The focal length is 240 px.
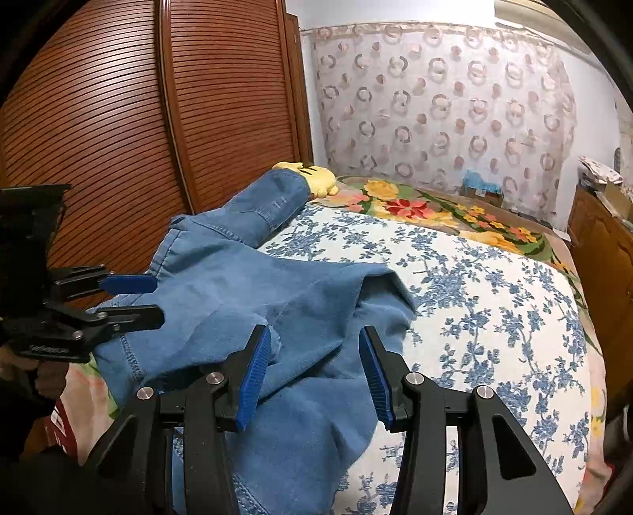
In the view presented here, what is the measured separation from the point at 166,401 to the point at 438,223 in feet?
4.067

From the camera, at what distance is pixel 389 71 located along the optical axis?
57.33 inches

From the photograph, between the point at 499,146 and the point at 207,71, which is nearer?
the point at 207,71

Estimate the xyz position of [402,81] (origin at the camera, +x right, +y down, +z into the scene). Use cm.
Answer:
(68.5, -150.8, 145.7)

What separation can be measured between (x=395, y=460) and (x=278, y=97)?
55.41 inches

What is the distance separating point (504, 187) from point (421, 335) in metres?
1.983

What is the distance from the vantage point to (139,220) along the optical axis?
2.260ft

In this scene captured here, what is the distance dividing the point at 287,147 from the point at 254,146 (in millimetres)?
248

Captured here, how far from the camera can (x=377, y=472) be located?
16.5cm

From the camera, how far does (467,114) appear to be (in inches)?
53.61

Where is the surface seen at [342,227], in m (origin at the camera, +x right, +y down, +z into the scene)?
(0.054, -0.089, 0.511)

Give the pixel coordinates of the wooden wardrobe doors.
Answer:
(118, 118)

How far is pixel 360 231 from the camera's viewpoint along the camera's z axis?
49.9cm

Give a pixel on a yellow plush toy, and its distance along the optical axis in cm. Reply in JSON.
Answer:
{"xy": [316, 178], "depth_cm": 125.0}

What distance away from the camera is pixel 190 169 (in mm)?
796

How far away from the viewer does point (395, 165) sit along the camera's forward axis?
1945 millimetres

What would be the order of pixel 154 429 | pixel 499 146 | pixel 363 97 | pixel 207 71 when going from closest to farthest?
pixel 154 429, pixel 207 71, pixel 499 146, pixel 363 97

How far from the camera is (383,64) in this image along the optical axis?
4.701ft

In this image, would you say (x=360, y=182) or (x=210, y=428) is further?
(x=360, y=182)
